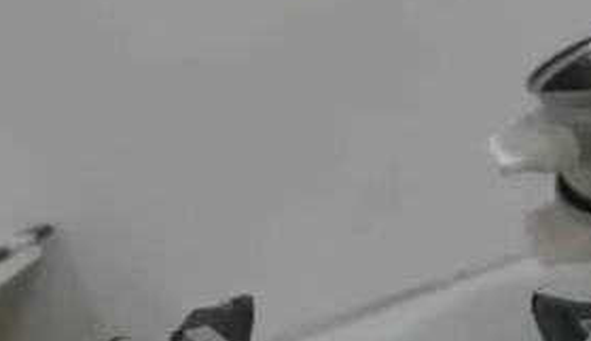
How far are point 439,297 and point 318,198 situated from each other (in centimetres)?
16.6

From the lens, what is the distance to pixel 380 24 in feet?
2.328

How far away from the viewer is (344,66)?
0.725m

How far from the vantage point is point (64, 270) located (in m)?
0.817

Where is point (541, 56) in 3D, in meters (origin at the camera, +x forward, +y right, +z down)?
(0.696, 0.253, -0.117)

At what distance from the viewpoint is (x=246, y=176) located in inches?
30.13

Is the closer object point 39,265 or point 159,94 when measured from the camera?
point 159,94

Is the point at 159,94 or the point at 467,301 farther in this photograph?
the point at 159,94

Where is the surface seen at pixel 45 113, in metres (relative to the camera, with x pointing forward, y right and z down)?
(0.778, -0.269, -0.062)

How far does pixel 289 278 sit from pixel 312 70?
23.1 cm

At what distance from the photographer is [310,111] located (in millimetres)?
740

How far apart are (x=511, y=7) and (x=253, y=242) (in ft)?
1.219

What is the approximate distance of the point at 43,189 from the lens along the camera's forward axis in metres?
0.798

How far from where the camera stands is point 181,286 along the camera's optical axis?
804 millimetres

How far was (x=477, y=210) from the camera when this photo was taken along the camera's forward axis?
2.435ft

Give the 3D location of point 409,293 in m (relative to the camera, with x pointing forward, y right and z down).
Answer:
(0.770, 0.127, 0.135)

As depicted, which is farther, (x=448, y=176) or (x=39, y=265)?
(x=39, y=265)

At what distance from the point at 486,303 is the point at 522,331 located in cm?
7.8

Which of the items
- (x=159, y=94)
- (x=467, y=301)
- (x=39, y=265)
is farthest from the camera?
(x=39, y=265)

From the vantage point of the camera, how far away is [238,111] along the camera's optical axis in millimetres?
750

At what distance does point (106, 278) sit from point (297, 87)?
0.309 meters

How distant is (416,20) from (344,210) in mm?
216

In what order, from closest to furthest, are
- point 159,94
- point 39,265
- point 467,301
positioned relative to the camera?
point 467,301
point 159,94
point 39,265
